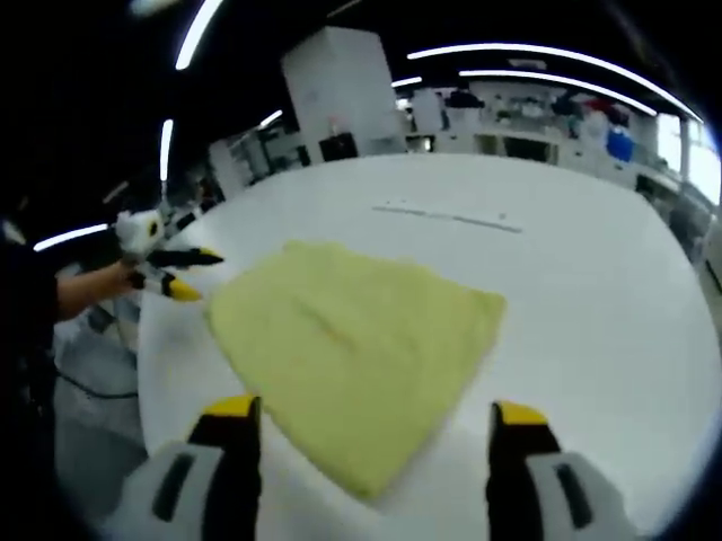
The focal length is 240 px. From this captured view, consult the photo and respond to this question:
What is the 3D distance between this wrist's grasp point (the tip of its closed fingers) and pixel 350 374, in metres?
0.068

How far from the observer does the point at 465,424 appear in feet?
0.456

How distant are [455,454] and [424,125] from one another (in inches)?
100.73

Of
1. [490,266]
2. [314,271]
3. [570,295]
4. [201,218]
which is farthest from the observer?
[201,218]

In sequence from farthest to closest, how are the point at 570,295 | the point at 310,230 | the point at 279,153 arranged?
the point at 279,153 → the point at 310,230 → the point at 570,295

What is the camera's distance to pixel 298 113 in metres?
2.398

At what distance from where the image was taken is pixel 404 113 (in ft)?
6.534

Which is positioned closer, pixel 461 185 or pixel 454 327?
pixel 454 327

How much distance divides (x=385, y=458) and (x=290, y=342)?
0.495 feet

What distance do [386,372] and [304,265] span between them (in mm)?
227

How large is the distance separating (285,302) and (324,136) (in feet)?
9.856

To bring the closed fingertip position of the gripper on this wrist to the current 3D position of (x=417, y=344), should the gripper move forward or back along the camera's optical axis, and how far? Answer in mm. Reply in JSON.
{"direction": "forward", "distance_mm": 64}

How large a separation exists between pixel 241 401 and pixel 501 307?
22.2 cm

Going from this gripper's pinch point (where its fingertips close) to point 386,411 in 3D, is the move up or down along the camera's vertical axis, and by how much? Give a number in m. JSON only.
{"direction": "down", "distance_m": 0.032}

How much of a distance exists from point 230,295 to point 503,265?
39.6 cm

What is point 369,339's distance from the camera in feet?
0.685

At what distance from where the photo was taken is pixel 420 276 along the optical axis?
26.5 centimetres

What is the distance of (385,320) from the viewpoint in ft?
0.734

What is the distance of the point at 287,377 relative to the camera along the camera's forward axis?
0.203 meters

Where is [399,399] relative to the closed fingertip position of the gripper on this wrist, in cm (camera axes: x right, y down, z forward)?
(1.0, 2.3, 3.1)

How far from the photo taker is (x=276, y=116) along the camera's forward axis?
13.378ft

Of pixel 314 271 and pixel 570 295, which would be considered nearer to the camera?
pixel 570 295

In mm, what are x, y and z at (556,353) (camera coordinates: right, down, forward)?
(161, 53, 154)

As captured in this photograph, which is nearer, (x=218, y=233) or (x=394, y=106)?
(x=218, y=233)

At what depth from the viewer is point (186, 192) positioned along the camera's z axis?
378.6cm

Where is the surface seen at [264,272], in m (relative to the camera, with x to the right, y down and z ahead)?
(-0.174, -0.032, 0.362)

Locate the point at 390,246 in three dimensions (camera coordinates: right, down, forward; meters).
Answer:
(0.030, -0.066, 0.340)
